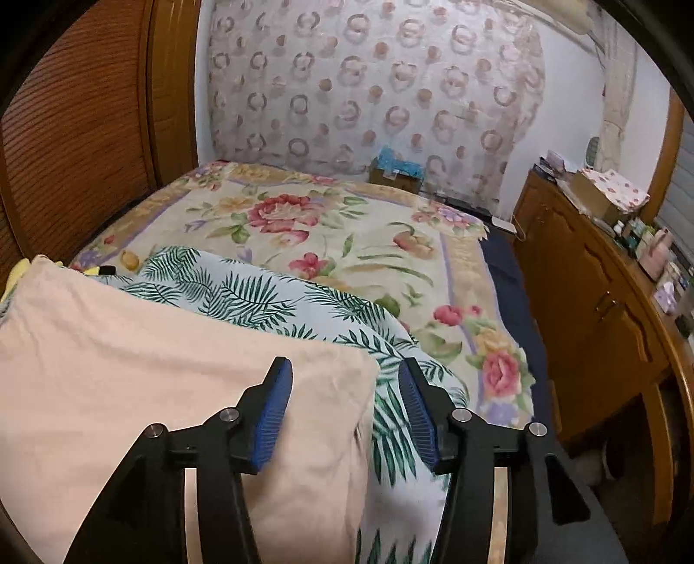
Input: is point (478, 222) nearer to camera compared to point (219, 229)
Options: Yes | No
Output: No
Input: How far into the scene is point (495, 195), counting from the camera?
Options: 41.0 in | 58.2 in | 82.8 in
Output: 58.2 in
Input: Which is the far one, point (370, 90) or point (407, 285)?
Options: point (407, 285) | point (370, 90)
Output: point (370, 90)
Input: Point (474, 275) and point (238, 106): which is further from the camera?
Options: point (474, 275) | point (238, 106)
Output: point (238, 106)
Input: Any idea how far point (478, 222) is from point (370, 90)?
Options: 21.5 in | 40.8 in
Output: 40.8 in
